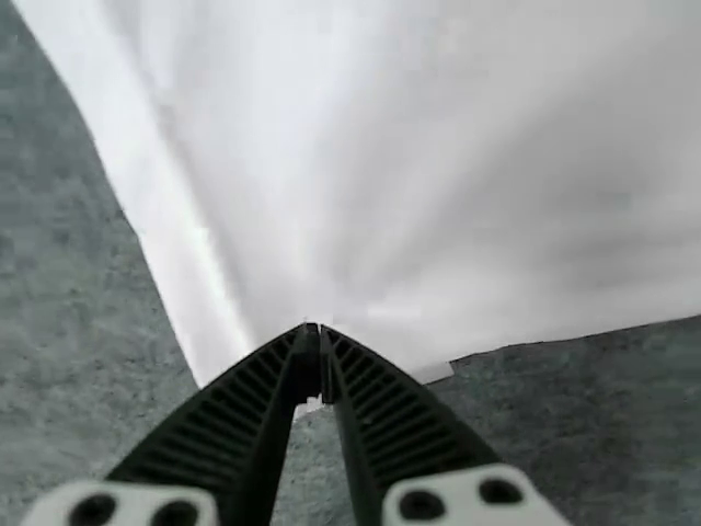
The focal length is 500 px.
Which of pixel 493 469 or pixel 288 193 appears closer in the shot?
pixel 493 469

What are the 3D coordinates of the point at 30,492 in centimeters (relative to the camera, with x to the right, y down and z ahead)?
(-11.4, 8.8, 18.5)

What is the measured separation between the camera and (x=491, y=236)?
0.138 m

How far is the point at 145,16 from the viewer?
0.111m

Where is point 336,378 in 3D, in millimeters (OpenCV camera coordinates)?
(0, 26, 106)

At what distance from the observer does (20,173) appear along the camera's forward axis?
12.8 centimetres

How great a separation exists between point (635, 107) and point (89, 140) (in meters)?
0.134

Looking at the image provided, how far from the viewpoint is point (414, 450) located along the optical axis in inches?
3.35

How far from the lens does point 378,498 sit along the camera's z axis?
7.6cm

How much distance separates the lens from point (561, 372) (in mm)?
157

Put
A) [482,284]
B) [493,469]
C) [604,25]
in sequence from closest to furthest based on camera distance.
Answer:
1. [493,469]
2. [604,25]
3. [482,284]

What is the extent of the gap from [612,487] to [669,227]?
0.333 feet

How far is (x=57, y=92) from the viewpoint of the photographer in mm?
119

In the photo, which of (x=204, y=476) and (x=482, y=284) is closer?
(x=204, y=476)

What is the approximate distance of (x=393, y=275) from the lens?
14.3cm

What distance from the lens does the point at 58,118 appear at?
4.80 inches

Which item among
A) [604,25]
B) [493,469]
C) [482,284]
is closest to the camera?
[493,469]

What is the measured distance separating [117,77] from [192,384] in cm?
9.4

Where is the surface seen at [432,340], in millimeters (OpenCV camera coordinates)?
(28, 25, 149)

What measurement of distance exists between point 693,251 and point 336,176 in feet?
0.334

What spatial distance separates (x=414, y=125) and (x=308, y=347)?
0.061 m

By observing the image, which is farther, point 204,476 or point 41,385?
point 41,385

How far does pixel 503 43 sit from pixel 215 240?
88 mm
